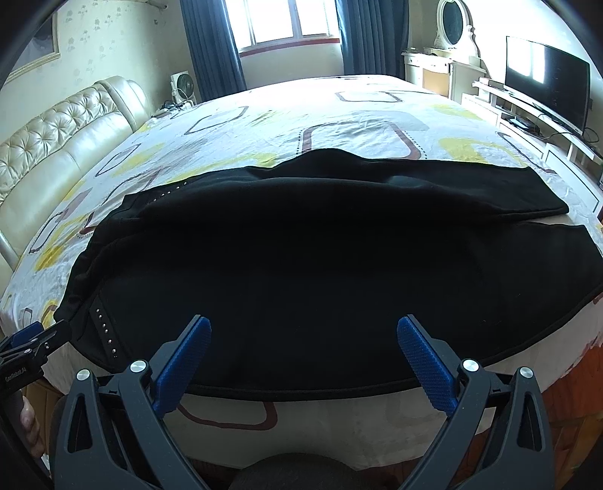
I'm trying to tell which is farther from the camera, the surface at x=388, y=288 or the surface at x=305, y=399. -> surface at x=388, y=288
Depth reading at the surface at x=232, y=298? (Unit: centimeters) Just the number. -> 19.6
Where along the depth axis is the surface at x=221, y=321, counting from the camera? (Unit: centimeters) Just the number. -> 18.3
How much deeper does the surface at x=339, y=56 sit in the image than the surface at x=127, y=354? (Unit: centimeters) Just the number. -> 203.0
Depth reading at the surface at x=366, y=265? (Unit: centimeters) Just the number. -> 20.2
